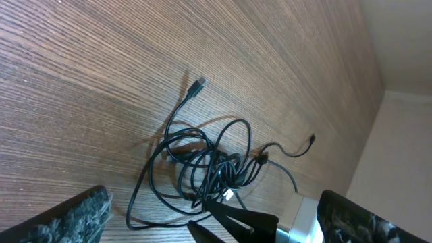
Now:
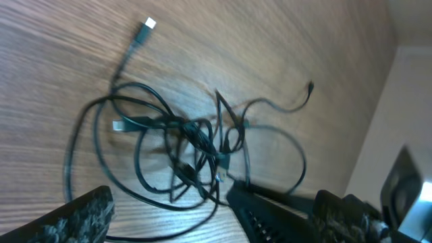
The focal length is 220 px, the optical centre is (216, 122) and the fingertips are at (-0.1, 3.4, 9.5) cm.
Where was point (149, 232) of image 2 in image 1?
out of view
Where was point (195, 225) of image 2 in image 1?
out of view
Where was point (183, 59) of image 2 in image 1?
[202, 106]
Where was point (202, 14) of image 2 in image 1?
[221, 69]
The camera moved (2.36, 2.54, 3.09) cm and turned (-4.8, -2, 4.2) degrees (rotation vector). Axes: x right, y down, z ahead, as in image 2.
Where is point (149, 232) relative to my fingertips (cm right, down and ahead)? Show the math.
Same point in image 1: out of view, so can't triangulate
Estimated depth ~ 25.0 cm
Right of the camera ~ -7.7 cm
Down from the camera ~ 12.7 cm
Offset = (right, down, depth) - fingertips = (-7.7, 12.7, 25.0) - (-0.1, 3.4, 9.5) = (-7.6, 9.3, 15.5) cm
Would closing now pinch that exact spot? no
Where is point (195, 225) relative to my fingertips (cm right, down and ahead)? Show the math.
Same point in image 1: out of view, so can't triangulate
Estimated depth ~ 29.6 cm
Right of the camera ~ -2.9 cm
Down from the camera ~ 14.1 cm
Offset = (right, down, depth) - fingertips = (-2.9, 14.1, 29.6) - (-0.1, 3.4, 9.5) = (-2.8, 10.7, 20.1) cm
Would closing now pinch that exact spot? no
